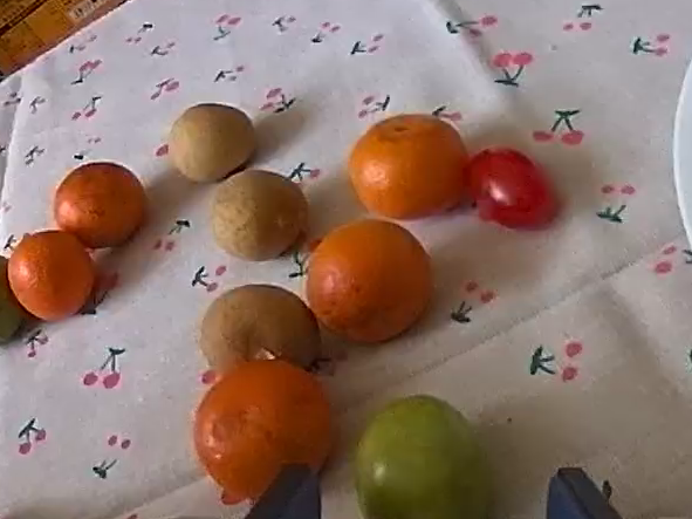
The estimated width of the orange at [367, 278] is 3.1 centimeters.
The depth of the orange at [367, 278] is 20.8 centimeters.
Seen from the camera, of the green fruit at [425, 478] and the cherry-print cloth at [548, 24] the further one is the cherry-print cloth.
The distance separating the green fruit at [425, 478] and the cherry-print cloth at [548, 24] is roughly 17.1 centimeters.
